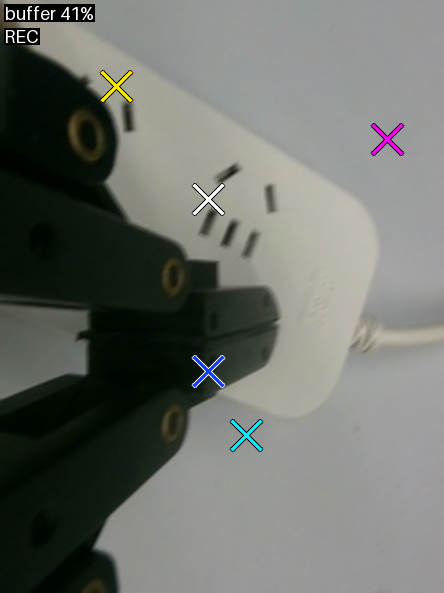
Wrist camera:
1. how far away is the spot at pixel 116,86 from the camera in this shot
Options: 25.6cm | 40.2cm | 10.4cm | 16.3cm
10.4cm
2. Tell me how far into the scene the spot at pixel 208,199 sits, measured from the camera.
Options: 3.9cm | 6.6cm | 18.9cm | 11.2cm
11.2cm
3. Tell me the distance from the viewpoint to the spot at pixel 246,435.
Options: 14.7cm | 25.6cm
14.7cm
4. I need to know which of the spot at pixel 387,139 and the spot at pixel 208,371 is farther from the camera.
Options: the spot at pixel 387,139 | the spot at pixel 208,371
the spot at pixel 387,139
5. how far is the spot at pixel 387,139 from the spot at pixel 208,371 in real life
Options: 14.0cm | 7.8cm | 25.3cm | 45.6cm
14.0cm
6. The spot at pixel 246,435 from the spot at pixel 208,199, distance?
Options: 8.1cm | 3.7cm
8.1cm
